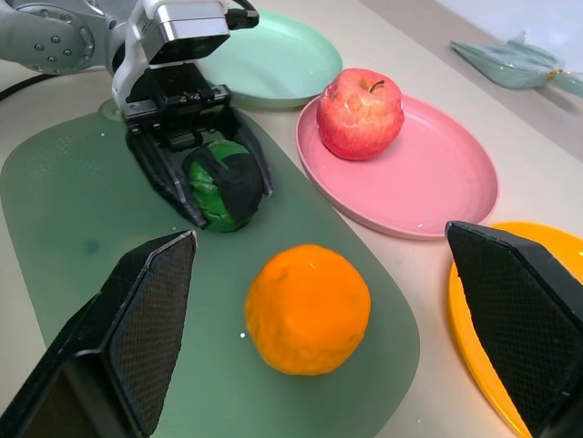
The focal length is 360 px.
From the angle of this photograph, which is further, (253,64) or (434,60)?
(434,60)

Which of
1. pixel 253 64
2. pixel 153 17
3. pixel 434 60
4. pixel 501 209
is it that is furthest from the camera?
pixel 434 60

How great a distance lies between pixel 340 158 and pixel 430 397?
0.684 feet

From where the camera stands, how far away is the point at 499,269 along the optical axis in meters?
0.077

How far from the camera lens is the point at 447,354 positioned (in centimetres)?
24.1

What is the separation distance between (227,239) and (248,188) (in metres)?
0.045

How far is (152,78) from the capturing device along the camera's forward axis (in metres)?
0.226

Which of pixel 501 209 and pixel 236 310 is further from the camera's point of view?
pixel 501 209

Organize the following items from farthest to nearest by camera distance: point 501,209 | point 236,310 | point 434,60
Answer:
point 434,60
point 501,209
point 236,310

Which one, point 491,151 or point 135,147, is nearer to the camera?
point 135,147

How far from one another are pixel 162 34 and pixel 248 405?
0.664ft

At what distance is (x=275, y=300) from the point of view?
183mm

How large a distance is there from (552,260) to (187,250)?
0.081 meters

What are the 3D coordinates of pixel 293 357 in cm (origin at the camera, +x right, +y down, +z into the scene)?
(0.3, 7.0, 18.2)

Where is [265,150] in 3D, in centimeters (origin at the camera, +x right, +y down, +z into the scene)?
(-2.0, -6.2, 32.8)

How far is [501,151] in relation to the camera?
410 mm

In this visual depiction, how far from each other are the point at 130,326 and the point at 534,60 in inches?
25.77

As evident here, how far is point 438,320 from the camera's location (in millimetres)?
256

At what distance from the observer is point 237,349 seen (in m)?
0.213

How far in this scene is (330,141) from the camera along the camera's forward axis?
327 millimetres

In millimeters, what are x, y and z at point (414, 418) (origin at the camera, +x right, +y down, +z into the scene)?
(76, 119, 212)

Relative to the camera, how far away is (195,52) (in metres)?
0.216

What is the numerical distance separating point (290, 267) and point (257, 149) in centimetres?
11.2
